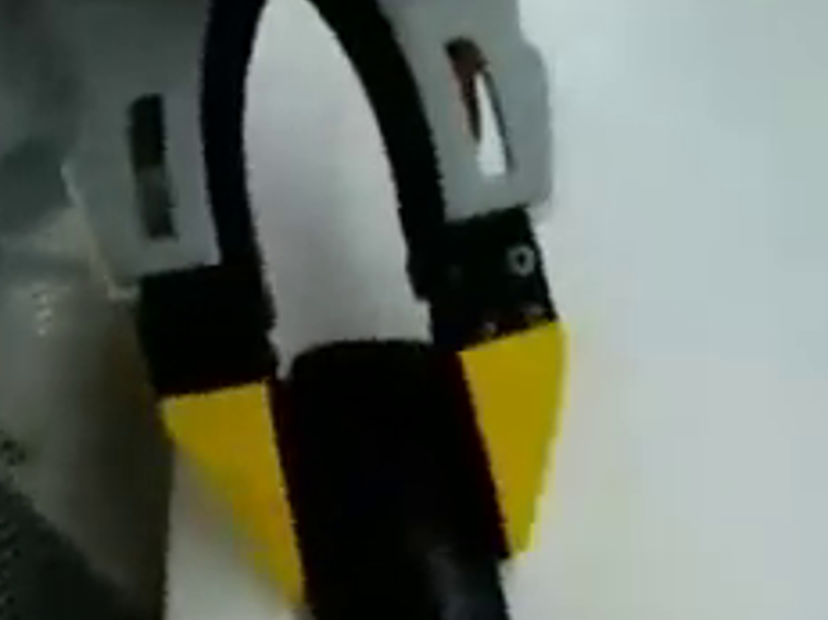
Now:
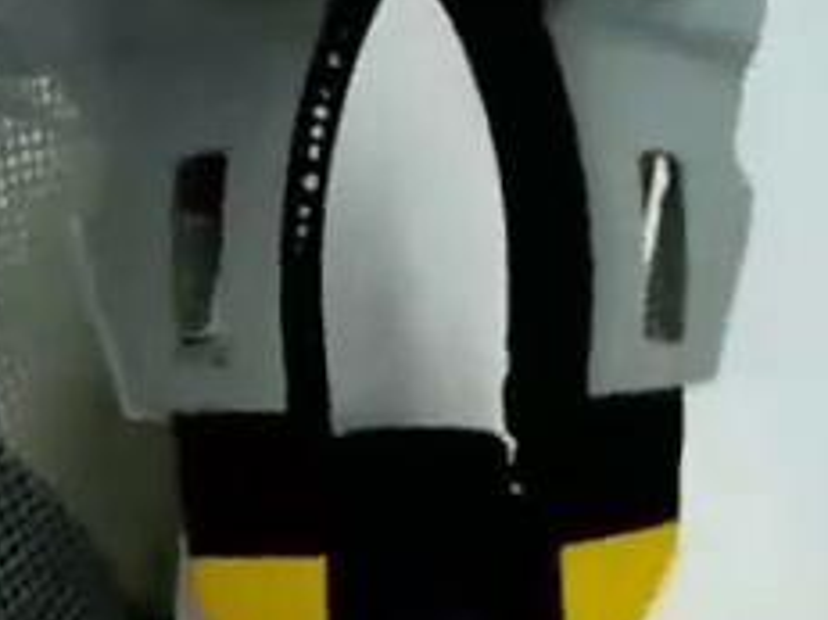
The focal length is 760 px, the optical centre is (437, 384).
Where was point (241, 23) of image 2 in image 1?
[162, 0]
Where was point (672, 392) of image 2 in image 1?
[515, 212]
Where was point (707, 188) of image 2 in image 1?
[503, 58]
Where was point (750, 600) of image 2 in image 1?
[691, 461]
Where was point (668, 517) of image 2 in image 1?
[539, 317]
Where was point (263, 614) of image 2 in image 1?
[220, 442]
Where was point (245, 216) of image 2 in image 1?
[176, 132]
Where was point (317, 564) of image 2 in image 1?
[256, 386]
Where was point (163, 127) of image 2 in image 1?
[118, 73]
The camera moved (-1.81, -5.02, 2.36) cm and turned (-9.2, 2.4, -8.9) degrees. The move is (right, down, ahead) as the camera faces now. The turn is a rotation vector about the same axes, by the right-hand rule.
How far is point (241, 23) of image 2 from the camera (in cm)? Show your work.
Same point in image 1: (162, 0)
Lens distortion: too large to triangulate
Depth: about 7.4 cm
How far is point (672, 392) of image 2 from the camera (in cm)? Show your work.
Same point in image 1: (515, 212)
Lens distortion: small
Corrected for the turn = (515, 212) rotated by (9.2, -2.4, 8.9) degrees = (523, 92)
Disparity in y = 92 - 392 = -300 px
Pixels from centre = 92 - 384 = -292 px
Depth = (focal length * move down - pixels from centre * move ahead) / disparity = (760 * (-5.02) - (-292) * 2.36) / (-300) = (-3815.2 - (-689.12)) / (-300) = -3126.08 / (-300) = 10.4 cm
